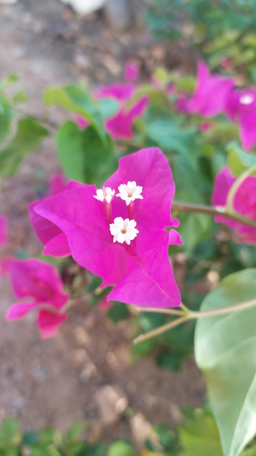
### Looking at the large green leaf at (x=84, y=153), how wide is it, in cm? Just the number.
3.3

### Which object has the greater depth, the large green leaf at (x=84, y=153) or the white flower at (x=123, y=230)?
large green leaf

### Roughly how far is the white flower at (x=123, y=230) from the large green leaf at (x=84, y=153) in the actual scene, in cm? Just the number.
9.1

